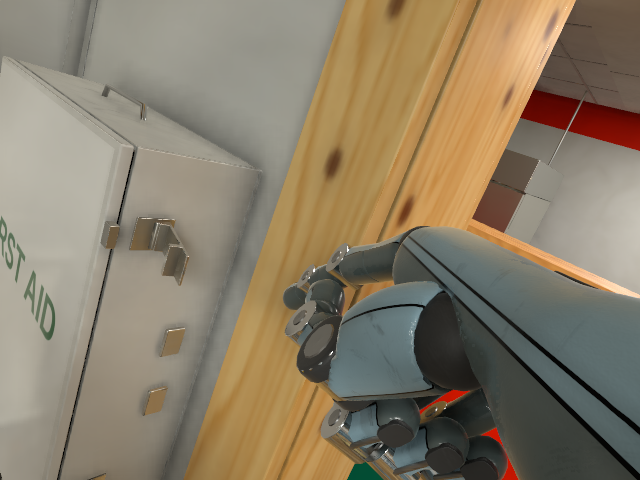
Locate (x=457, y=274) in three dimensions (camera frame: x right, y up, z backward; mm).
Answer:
(34, -9, -107)

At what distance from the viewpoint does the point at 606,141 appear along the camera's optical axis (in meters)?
3.70

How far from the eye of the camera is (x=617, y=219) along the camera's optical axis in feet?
11.94

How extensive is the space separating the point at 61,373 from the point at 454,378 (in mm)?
363

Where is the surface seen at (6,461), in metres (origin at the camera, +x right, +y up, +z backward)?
(-0.333, -0.235, -0.452)

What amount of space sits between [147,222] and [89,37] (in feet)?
1.61

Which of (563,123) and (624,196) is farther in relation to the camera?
(563,123)

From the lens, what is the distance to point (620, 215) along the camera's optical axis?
362.5cm

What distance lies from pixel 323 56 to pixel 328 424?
28.9 cm

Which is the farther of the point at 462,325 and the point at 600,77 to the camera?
the point at 600,77

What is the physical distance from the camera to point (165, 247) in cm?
33.8

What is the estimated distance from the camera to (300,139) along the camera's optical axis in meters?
0.33

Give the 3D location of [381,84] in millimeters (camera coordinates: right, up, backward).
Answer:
(41, 104, -286)

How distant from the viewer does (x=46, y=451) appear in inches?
14.73

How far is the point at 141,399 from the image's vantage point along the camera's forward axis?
412 millimetres

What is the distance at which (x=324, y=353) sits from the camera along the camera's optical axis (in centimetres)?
13.2

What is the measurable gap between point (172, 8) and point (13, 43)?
0.29 meters

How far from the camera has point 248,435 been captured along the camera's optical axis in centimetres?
36.7

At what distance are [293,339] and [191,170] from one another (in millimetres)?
215

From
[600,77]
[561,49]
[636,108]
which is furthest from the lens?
[636,108]

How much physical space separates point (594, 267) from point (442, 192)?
162.26 inches

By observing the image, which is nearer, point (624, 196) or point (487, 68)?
point (487, 68)

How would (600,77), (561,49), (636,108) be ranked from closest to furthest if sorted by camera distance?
(561,49), (600,77), (636,108)
